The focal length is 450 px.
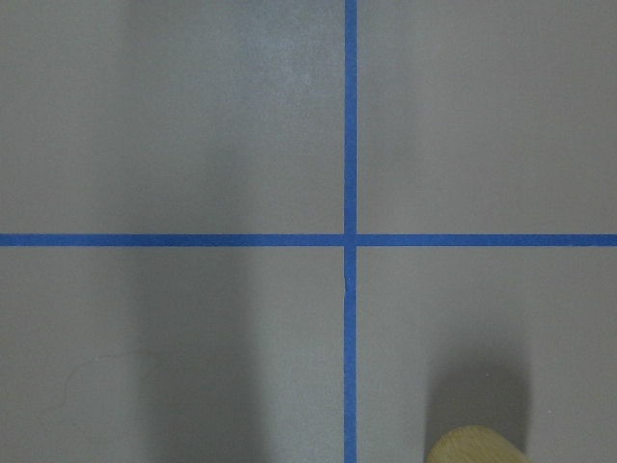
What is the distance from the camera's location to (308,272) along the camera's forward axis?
359mm

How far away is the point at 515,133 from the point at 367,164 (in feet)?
0.407

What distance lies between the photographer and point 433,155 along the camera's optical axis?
1.195 feet

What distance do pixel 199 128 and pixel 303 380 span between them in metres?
0.219

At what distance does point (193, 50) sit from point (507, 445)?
38.9 centimetres

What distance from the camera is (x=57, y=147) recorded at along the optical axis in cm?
35.9

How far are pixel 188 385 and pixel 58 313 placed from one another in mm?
118

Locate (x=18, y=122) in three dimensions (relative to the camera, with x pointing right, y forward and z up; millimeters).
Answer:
(-235, 359, 87)

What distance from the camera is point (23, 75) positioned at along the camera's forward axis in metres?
0.360

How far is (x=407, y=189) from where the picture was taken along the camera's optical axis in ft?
1.190

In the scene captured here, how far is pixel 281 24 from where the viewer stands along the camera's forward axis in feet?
1.200

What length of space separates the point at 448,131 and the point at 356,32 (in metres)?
0.112

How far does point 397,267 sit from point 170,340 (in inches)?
7.53

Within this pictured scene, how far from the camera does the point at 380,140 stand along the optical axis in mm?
364

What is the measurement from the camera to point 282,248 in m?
0.360

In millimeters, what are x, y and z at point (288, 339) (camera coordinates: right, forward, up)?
(-17, 357, -87)

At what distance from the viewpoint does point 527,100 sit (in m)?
0.367

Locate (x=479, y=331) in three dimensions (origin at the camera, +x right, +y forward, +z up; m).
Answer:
(0.137, 0.360, -0.082)
